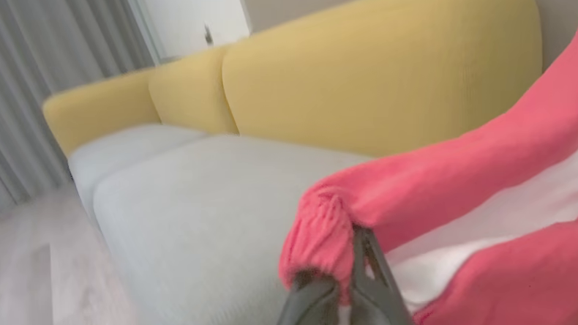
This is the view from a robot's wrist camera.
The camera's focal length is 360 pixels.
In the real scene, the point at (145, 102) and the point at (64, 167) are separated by 1.1 m, point to point.
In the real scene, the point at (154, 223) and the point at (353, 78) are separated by 0.5 m, point to point.
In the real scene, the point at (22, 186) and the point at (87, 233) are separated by 1.5 m, point to point.
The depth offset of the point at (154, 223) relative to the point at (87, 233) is -1.1 m.
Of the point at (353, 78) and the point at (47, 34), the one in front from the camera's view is the point at (353, 78).
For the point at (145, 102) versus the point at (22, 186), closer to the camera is the point at (145, 102).
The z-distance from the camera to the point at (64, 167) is 3.1 m.
